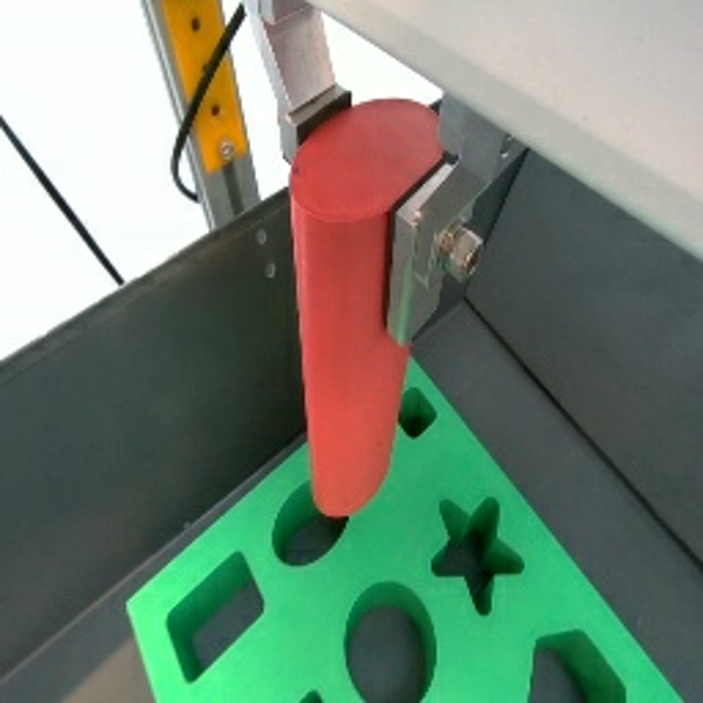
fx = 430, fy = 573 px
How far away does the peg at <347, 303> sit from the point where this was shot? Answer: 0.134 metres
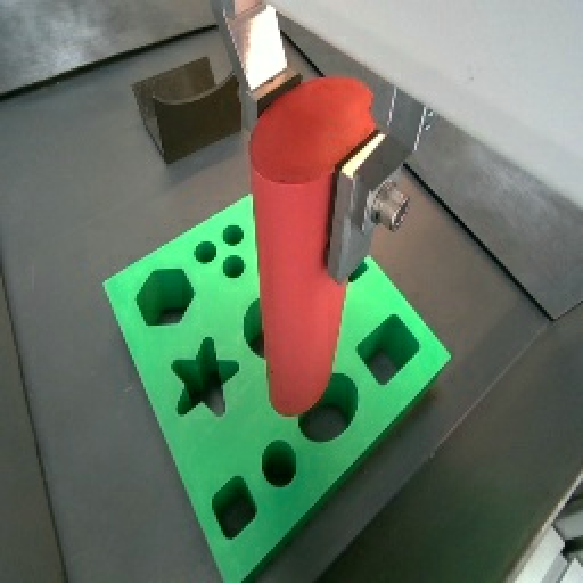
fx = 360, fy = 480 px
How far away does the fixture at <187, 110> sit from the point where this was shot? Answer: 0.458 metres
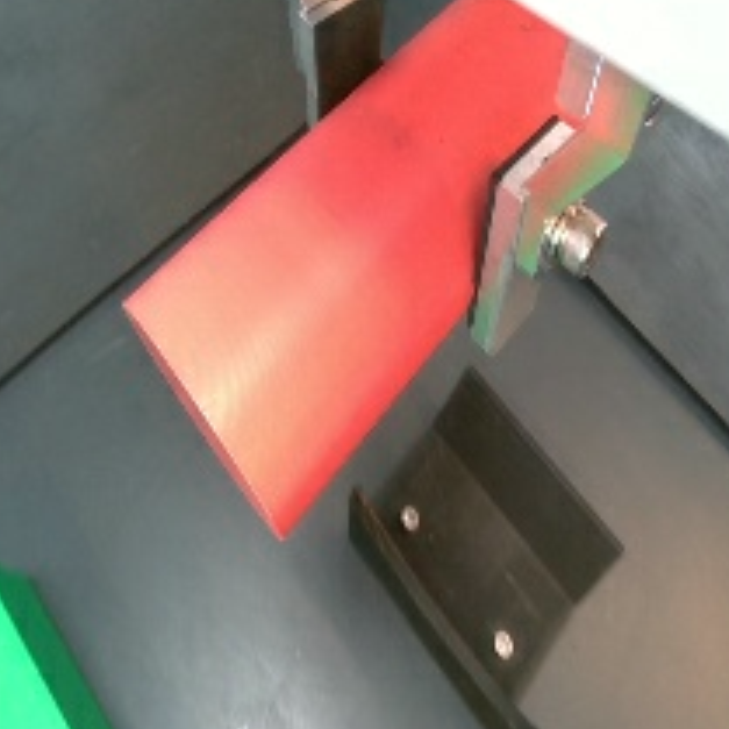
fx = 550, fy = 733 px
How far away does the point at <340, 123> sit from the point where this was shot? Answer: 0.133 metres
